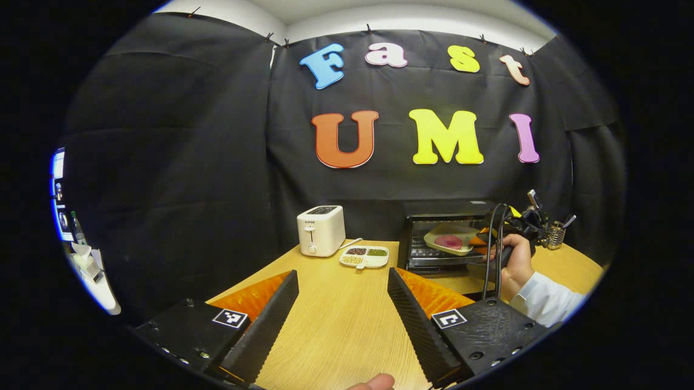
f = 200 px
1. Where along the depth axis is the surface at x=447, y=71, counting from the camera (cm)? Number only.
70.3
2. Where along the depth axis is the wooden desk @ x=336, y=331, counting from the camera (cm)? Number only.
26.3
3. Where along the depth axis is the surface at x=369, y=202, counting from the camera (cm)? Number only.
82.0
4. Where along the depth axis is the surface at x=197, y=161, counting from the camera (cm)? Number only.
54.0
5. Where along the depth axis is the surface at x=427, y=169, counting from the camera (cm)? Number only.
76.9
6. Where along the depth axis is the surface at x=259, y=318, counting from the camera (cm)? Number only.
7.0
